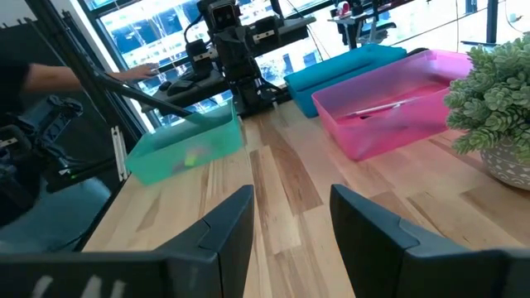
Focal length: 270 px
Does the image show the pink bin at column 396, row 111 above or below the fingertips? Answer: The pink bin at column 396, row 111 appears above the fingertips in the image.
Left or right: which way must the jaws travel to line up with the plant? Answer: Right, as far as I can tell.
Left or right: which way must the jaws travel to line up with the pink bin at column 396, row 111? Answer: Right, as far as I can tell.
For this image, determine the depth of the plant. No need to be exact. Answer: Roughly 23cm.
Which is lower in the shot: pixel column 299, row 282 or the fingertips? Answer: In the shot, pixel column 299, row 282 appears lower than the fingertips.
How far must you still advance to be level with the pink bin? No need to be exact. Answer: It's 27cm.
